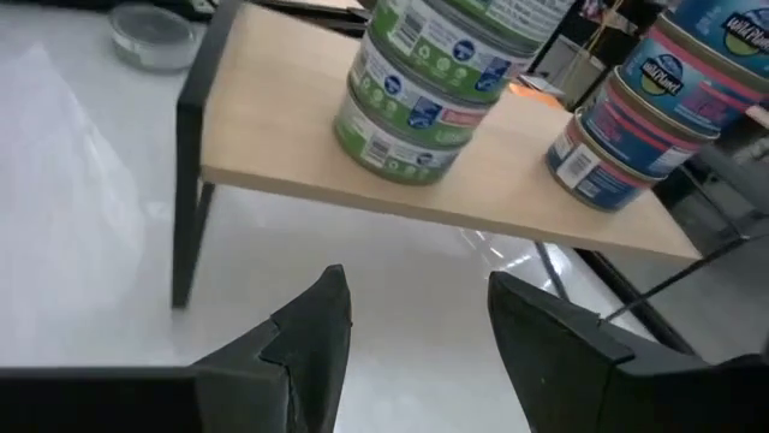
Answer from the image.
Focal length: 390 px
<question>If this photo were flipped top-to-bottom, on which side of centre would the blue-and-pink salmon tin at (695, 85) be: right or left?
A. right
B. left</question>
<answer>A</answer>
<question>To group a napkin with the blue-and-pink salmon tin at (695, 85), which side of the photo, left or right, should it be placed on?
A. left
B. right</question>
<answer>B</answer>
